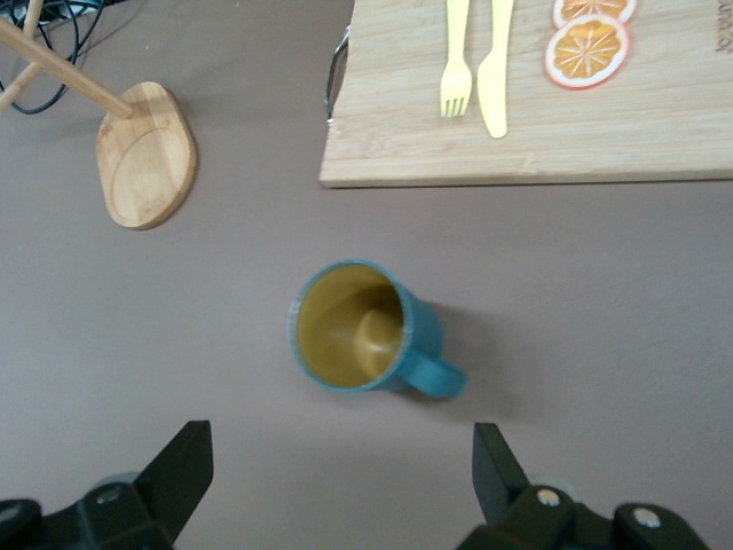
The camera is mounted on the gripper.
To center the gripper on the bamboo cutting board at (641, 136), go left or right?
right
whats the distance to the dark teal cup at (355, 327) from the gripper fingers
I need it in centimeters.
20.3 centimeters
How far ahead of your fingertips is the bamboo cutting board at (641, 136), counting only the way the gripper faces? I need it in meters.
0.160 meters
